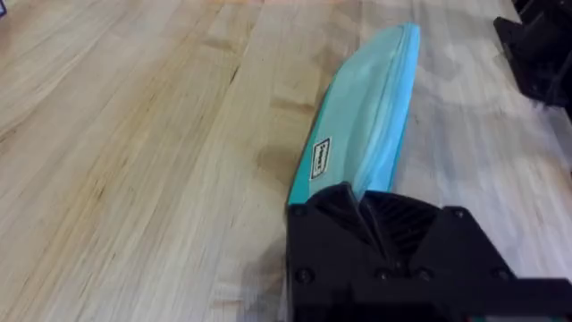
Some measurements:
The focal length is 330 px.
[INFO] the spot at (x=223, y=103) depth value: 31.7 centimetres.
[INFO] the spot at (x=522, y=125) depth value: 42.2 centimetres.
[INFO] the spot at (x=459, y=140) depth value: 37.1 centimetres.
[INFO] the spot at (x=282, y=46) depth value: 38.9 centimetres.
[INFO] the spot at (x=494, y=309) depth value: 8.9 centimetres.
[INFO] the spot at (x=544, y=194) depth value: 35.6 centimetres.
